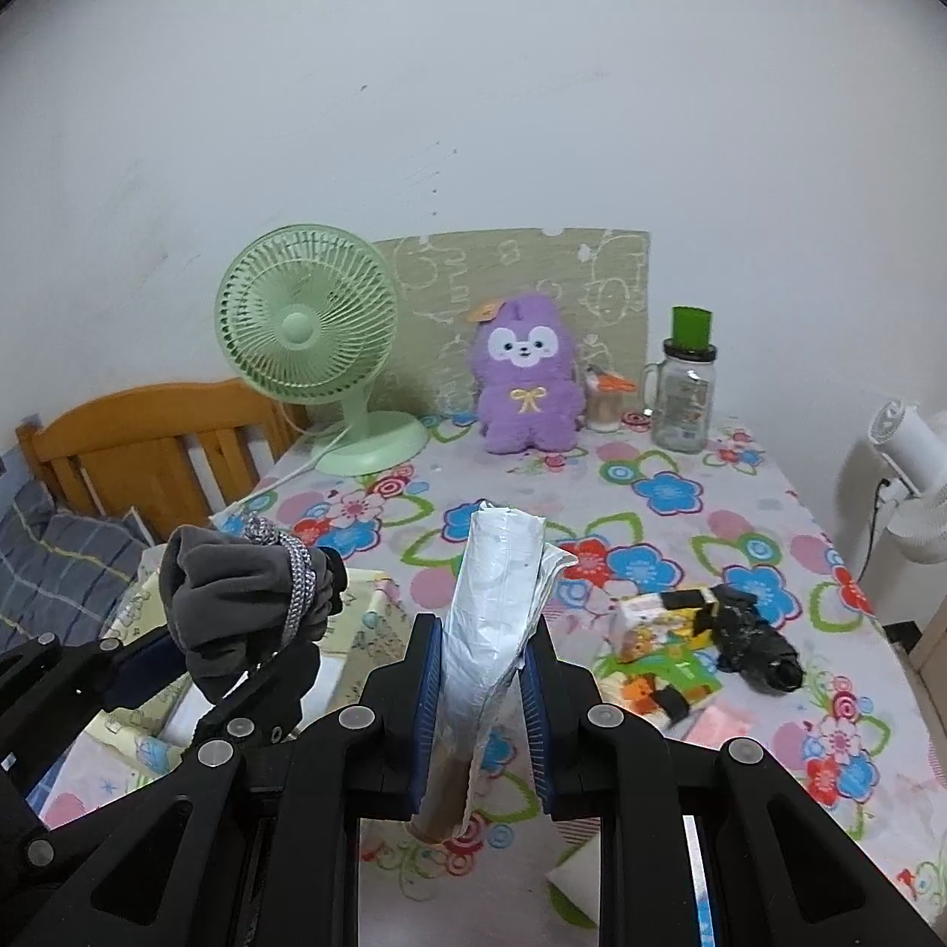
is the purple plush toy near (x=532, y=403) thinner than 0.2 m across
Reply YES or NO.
YES

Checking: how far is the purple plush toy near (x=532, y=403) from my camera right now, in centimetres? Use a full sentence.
The distance from the camera to the purple plush toy near (x=532, y=403) is 56.1 cm.

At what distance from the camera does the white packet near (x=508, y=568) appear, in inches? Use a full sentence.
The camera sees the white packet near (x=508, y=568) at a depth of 4.3 in.

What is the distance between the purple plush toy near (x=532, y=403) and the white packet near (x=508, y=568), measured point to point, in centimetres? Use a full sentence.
The vector from the purple plush toy near (x=532, y=403) to the white packet near (x=508, y=568) has a length of 48.1 cm.

